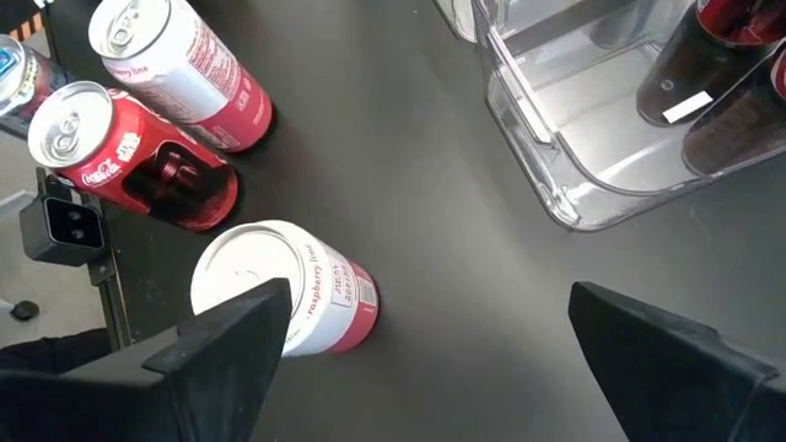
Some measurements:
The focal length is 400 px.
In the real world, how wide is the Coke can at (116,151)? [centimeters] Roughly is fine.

6

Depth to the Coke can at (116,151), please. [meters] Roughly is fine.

0.22

